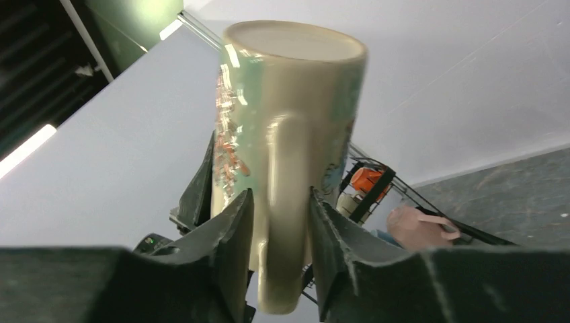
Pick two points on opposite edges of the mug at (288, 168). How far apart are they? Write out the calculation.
Actual size ≈ 7.3 cm
Edge pixels: (214, 157), (340, 177)
Apparent size = √((340 − 214)² + (177 − 157)²) = 128 px
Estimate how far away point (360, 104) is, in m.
0.810
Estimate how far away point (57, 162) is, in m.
0.772
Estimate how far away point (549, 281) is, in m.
0.032
